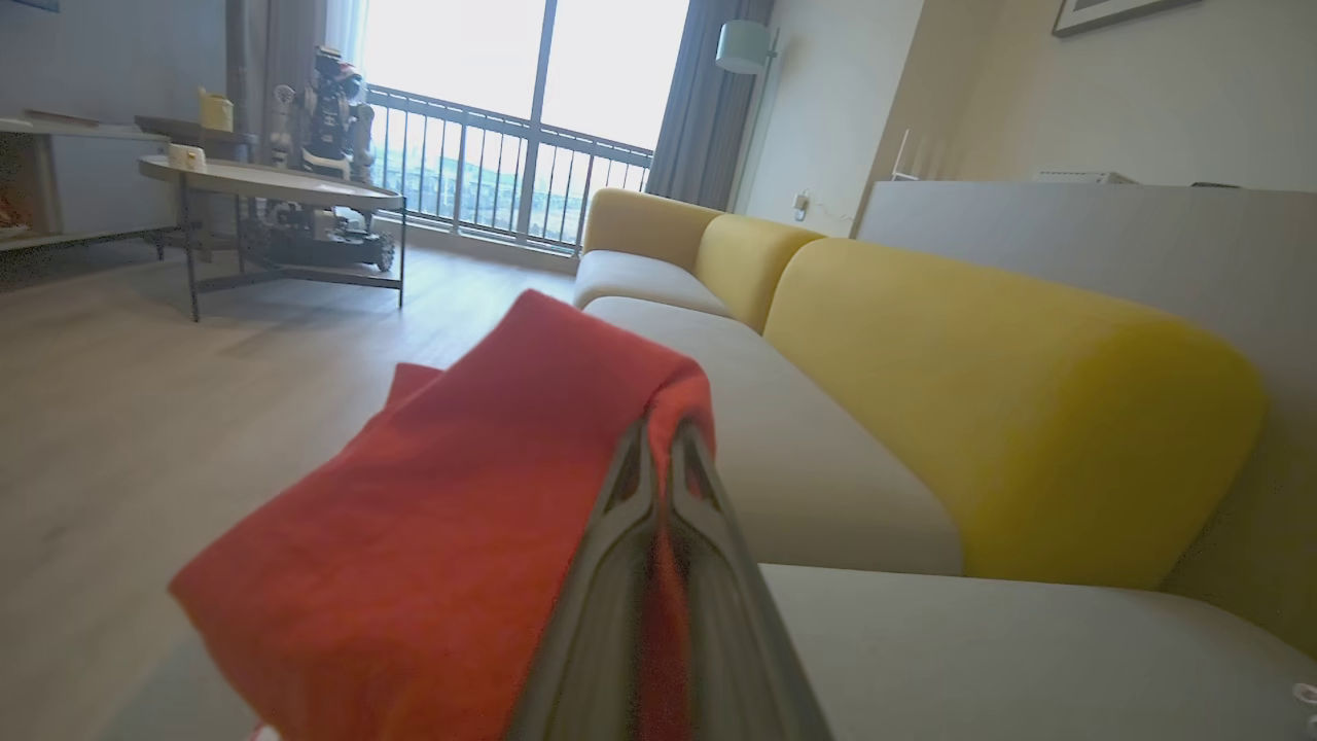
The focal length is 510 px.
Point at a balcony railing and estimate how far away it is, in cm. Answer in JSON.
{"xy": [455, 161], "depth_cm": 357.0}
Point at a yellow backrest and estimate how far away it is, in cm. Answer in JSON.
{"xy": [1063, 408], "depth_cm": 66.0}
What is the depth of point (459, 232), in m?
3.729
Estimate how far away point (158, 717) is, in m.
0.256
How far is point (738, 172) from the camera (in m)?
3.466
